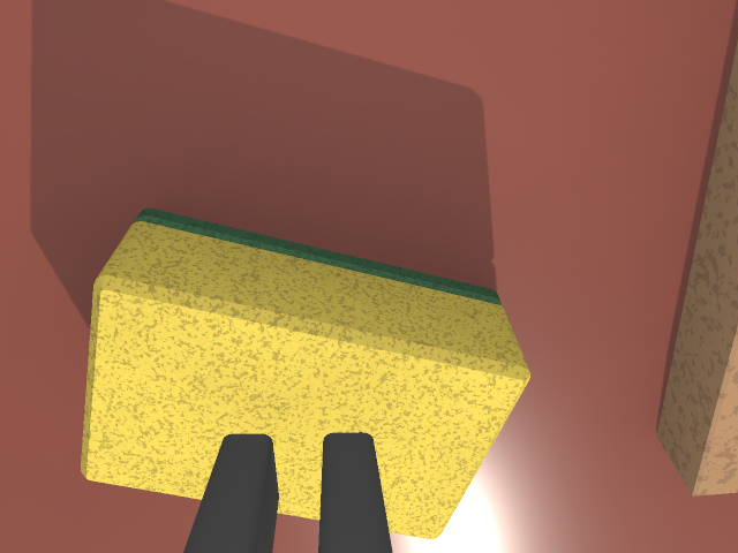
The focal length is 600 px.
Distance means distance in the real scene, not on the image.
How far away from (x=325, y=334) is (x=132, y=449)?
0.179ft

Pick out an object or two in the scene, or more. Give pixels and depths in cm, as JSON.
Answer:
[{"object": "sponge", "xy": [291, 366], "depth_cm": 12.3}]

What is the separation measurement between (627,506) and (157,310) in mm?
167

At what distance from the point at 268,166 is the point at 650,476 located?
0.504 ft

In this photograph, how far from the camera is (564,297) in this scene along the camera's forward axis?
15.7 cm

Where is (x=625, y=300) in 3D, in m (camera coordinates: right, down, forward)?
(0.066, 0.006, 0.158)

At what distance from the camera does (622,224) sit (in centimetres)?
14.7

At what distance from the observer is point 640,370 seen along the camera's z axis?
171 millimetres

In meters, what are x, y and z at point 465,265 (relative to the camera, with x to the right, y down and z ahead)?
(0.024, -0.003, 0.151)

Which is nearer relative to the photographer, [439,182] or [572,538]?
[439,182]

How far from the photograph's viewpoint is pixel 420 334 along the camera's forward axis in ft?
0.415

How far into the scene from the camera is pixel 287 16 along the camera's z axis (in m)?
0.119

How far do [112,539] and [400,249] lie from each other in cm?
14.6

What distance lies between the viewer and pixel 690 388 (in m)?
0.160

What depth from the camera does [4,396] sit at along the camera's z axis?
0.167 meters

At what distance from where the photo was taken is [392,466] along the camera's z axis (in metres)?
0.139

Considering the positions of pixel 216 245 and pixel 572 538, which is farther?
pixel 572 538
